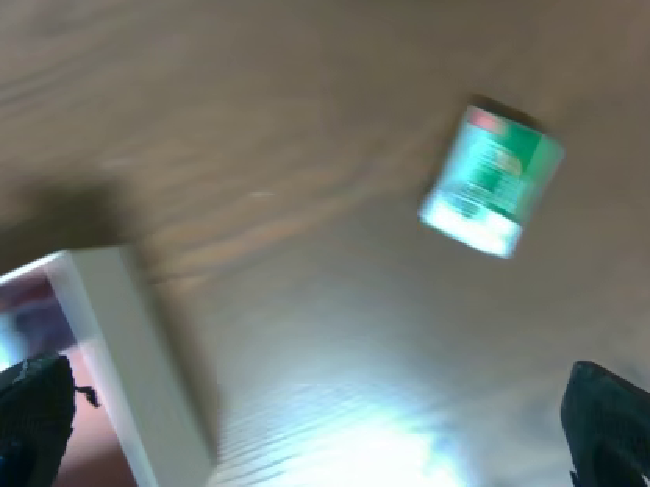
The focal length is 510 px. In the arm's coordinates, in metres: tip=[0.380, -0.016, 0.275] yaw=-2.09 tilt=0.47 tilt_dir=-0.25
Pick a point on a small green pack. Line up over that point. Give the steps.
Small green pack: pixel (491, 181)
Spot straight below the gripper: (364, 270)
Gap right in the image ≈ 0.086 m
Gap up in the image ≈ 0.064 m
Image right, in the arm's axes = (cos(yaw), sin(yaw)) = (cos(-2.09), sin(-2.09)) = (-0.496, -0.868)
Image up, in the arm's axes = (-sin(yaw), cos(yaw)) = (0.868, -0.496)
Move = gap right × image right + gap up × image up = 0.086 × (-0.496, -0.868) + 0.064 × (0.868, -0.496) = (0.013, -0.106) m
Target = tip + move = (0.380, -0.016) + (0.013, -0.106) = (0.393, -0.122) m
Length of the move = √(0.013² + (-0.106)²) = 0.107 m
Already lined up (within 0.02 m)? 0.107 ≥ 0.02, so no
